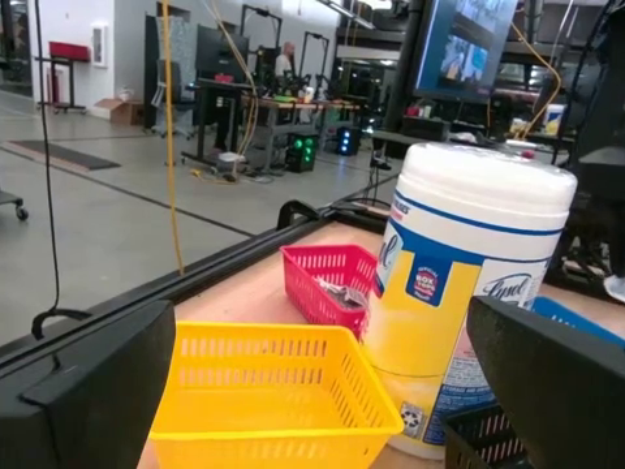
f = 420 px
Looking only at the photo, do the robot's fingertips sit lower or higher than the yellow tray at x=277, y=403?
Higher
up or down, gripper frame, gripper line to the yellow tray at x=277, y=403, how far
Down: 6.9 inches
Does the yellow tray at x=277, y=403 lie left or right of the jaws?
Left
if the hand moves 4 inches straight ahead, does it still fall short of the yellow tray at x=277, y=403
Yep
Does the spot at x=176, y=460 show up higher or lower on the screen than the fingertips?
Lower
